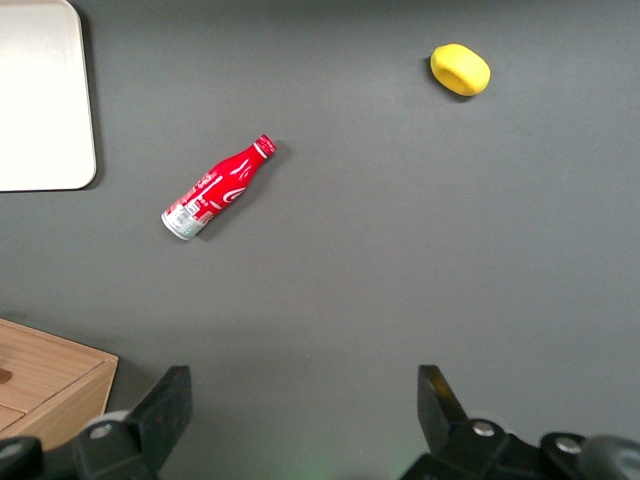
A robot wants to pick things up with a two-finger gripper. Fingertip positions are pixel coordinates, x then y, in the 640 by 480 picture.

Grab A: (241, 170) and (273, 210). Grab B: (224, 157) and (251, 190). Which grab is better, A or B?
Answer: B

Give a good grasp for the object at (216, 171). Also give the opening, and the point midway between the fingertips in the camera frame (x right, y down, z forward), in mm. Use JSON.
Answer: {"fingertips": [[206, 167], [238, 207]], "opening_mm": 72, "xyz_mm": [-146, -76, 553]}

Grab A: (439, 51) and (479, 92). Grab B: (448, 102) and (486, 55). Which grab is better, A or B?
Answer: B

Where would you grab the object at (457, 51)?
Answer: [[431, 89], [483, 52]]

